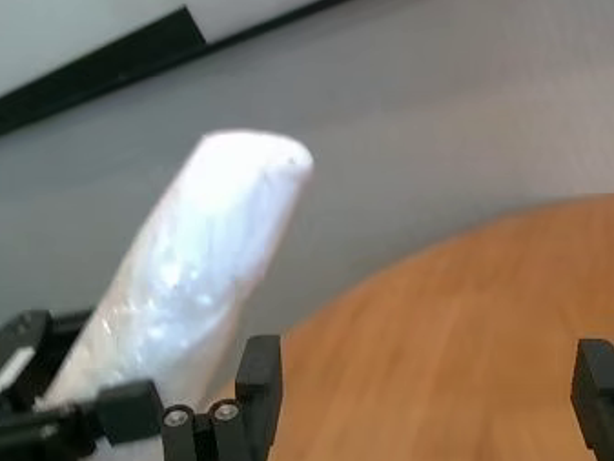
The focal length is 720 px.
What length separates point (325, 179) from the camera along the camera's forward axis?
0.818 meters

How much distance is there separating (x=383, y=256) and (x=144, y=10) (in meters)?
0.391

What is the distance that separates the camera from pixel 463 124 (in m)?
0.653

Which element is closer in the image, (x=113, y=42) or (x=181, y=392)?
(x=181, y=392)

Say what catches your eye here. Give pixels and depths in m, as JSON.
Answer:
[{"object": "sandbag", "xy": [190, 256], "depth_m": 0.235}]

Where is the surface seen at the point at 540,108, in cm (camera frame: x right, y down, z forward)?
(20.0, -10.4, 59.4)

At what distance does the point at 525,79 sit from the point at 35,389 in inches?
17.97

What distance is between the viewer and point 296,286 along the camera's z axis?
38.98 inches

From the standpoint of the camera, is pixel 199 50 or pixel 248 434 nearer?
pixel 248 434

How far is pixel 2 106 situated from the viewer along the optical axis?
1161 mm

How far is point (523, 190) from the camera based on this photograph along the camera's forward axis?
2.160 ft

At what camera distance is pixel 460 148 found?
67.3 cm

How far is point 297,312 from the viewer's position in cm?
102.6

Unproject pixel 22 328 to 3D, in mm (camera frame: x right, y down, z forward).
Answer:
(-113, 39, 304)

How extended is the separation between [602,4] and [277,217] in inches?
15.35

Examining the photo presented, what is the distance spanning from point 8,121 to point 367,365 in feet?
2.763

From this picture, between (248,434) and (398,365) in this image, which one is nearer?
(248,434)

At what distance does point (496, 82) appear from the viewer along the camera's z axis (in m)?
0.605
